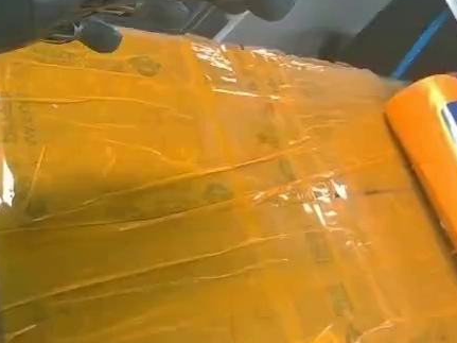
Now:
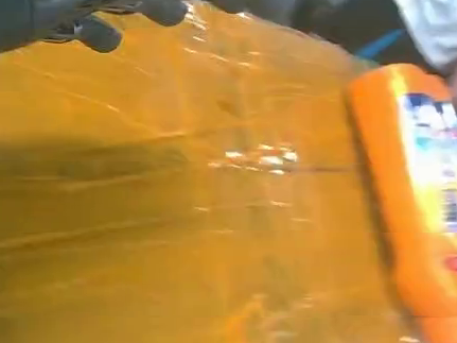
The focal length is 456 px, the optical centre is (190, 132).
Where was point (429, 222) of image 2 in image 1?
out of view
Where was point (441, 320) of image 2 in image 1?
out of view
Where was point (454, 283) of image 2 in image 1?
out of view
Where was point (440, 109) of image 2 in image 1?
out of view
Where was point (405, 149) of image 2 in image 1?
out of view
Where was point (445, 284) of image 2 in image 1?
out of view
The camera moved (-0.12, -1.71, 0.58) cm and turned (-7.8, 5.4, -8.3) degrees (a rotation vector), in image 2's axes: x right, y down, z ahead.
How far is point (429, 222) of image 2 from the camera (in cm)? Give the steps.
Same point in image 1: out of view, so can't triangulate
Depth by eye ~ 41.4 cm
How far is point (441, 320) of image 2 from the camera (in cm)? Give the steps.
Same point in image 1: out of view, so can't triangulate
Depth by eye ~ 40.8 cm
